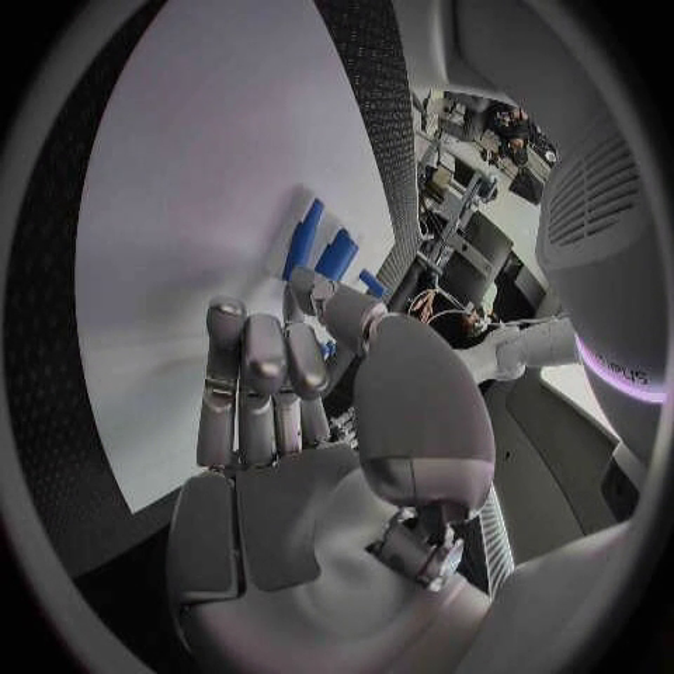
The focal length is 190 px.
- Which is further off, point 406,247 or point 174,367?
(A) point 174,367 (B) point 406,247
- B
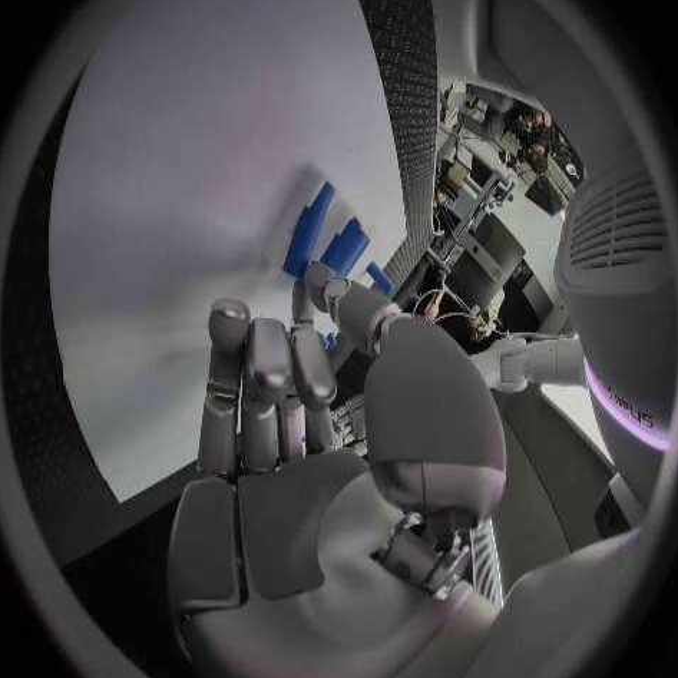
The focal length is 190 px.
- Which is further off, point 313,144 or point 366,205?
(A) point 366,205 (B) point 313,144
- A
